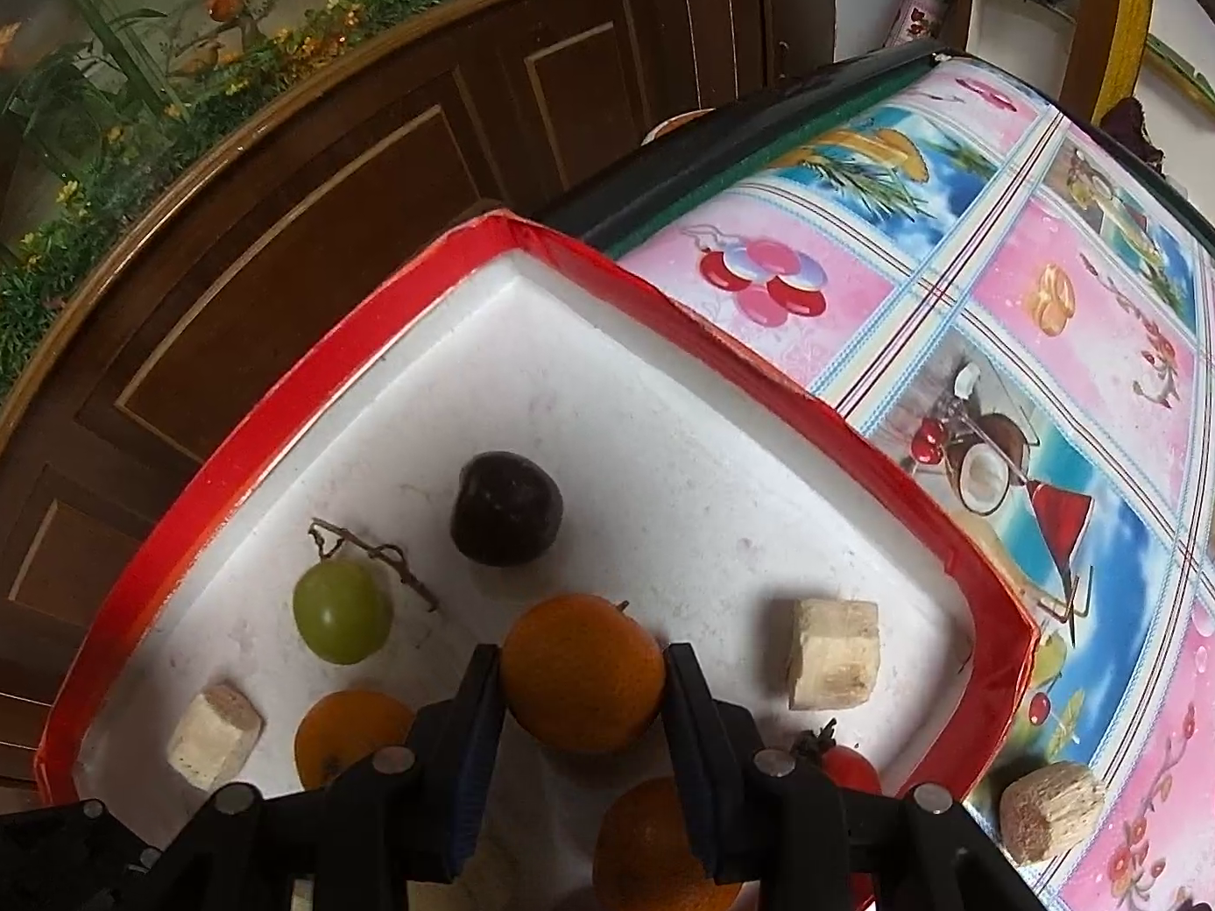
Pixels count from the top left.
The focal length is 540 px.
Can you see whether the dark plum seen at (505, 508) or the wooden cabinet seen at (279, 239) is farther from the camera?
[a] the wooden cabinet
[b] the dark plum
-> a
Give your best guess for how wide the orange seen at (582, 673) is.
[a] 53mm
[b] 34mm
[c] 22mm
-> b
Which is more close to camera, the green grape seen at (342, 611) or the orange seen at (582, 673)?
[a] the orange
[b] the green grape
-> a
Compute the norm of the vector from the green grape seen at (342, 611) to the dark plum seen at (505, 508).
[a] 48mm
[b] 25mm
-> a
